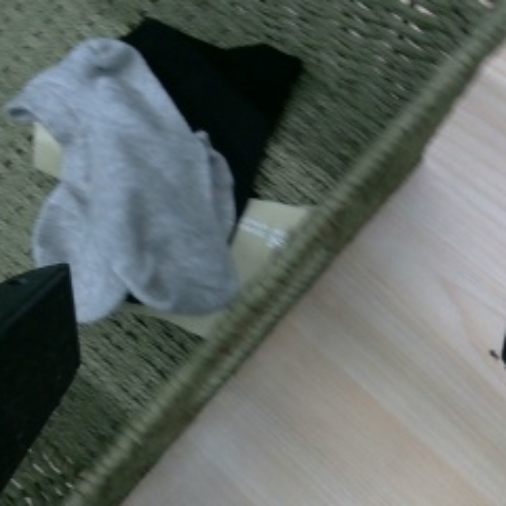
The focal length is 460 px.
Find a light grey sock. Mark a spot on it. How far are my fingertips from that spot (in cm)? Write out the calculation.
Where the fingertips would meet: pixel (286, 279), depth ≈ 11.2 cm
Light grey sock: pixel (138, 213), depth ≈ 19.0 cm
Ahead = object depth - fingertip depth = 19.0 - 11.2 = 7.8 cm
Right of the fingertips ≈ -5.5 cm
Down from the fingertips ≈ -2.3 cm
Distance = √(ahead² + right² + down²) = √(7.8² + (-5.5)² + (-2.3)²) = 9.8 cm
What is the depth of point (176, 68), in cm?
24.3
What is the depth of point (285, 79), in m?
0.25
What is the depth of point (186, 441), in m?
0.24
